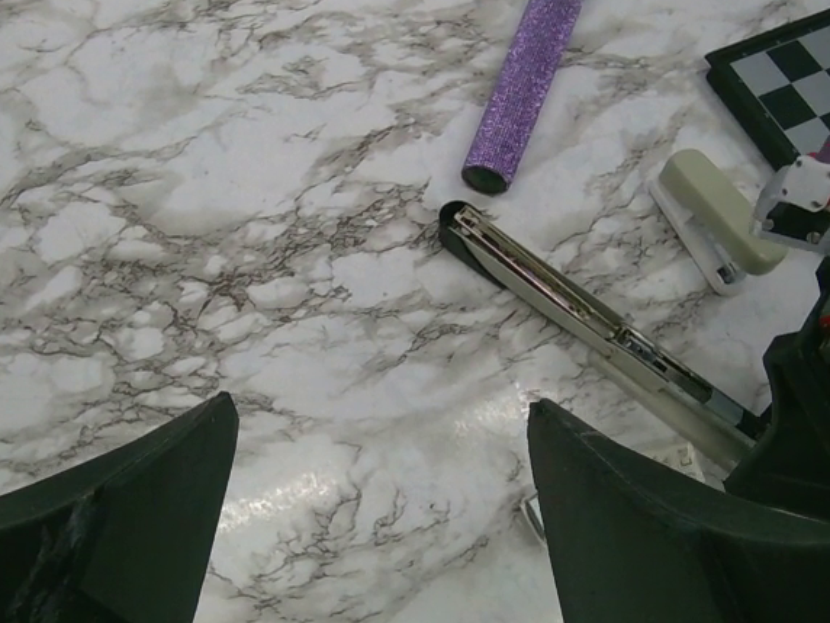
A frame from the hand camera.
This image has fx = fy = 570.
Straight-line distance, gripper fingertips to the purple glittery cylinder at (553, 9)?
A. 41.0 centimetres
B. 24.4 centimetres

A

